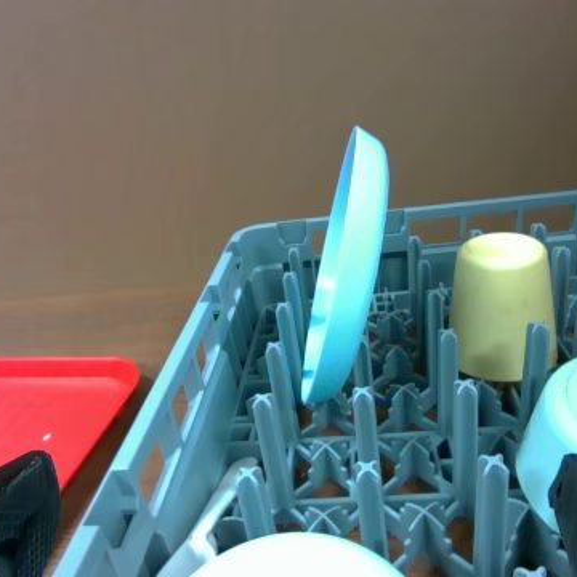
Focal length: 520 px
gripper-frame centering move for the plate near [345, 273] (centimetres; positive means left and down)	(-1.8, 2.9)
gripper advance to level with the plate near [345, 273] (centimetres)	16.3
